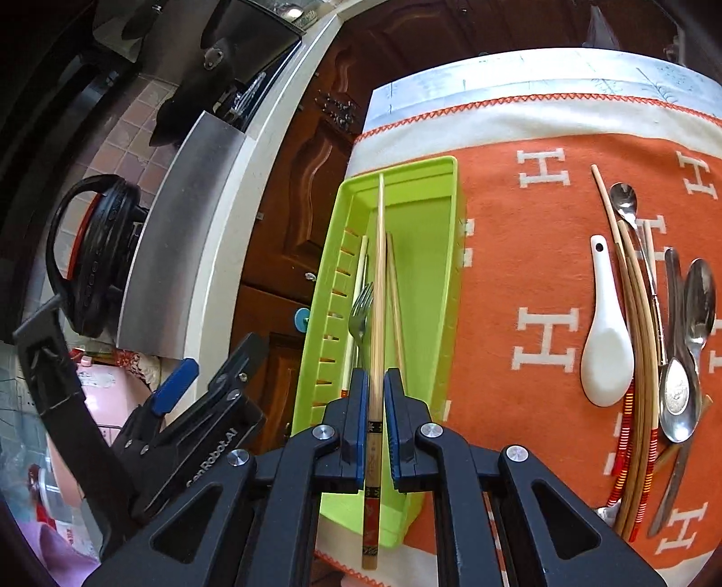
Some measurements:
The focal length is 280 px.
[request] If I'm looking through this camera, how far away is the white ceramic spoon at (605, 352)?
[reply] 0.128 m
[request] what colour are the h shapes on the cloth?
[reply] white
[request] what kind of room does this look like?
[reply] it looks like a kitchen with wooden cabinets and a counter.
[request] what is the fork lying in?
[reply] the green tray
